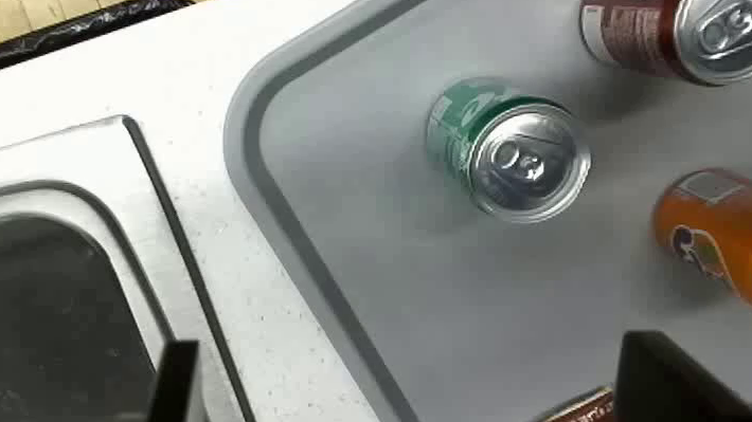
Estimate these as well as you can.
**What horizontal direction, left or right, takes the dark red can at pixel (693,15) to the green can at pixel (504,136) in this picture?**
left

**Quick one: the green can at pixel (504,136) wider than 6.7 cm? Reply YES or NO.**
NO

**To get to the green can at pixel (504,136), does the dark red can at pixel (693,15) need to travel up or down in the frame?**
down

